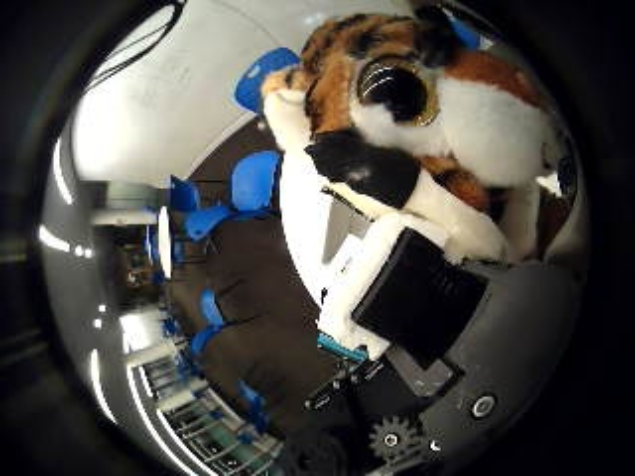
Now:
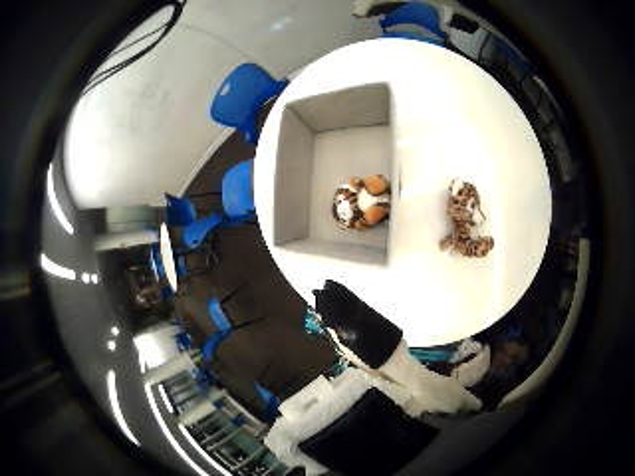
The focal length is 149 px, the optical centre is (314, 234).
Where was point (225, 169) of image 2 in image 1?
[238, 158]
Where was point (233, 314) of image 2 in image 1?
[226, 310]
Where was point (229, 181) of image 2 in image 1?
[241, 171]
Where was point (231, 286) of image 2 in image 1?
[227, 280]
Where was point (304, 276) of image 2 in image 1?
[333, 293]
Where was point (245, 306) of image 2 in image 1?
[240, 303]
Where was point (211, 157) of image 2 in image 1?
[224, 142]
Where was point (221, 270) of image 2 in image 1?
[219, 262]
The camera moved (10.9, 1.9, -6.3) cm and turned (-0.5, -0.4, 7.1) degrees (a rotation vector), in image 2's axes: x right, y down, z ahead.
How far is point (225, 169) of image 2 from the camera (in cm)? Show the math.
In image 1: (238, 158)
Lens distortion: too large to triangulate
Estimated depth ≈ 193.6 cm
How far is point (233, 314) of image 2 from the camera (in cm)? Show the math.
In image 1: (226, 310)
Lens distortion: too large to triangulate
Estimated depth ≈ 218.9 cm
